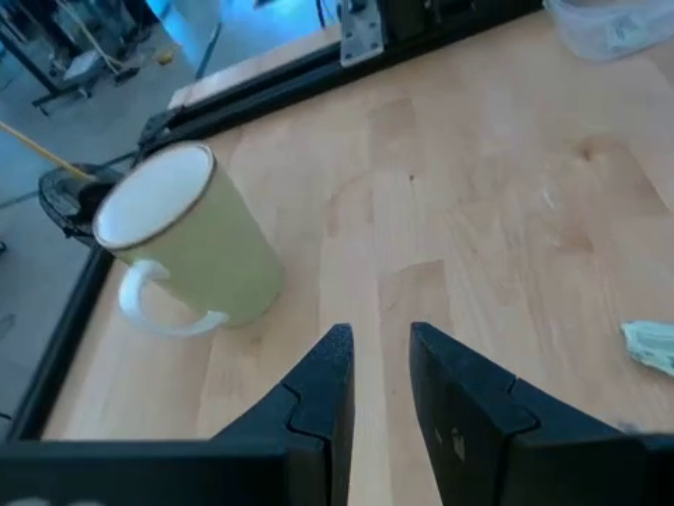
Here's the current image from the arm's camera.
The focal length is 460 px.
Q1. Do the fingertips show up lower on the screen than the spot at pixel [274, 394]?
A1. no

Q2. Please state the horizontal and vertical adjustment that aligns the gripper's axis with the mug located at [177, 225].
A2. 0.106 m left / 0.020 m down

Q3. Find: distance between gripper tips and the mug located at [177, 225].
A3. approximately 0.199 m

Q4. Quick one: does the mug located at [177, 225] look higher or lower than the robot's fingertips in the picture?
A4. higher

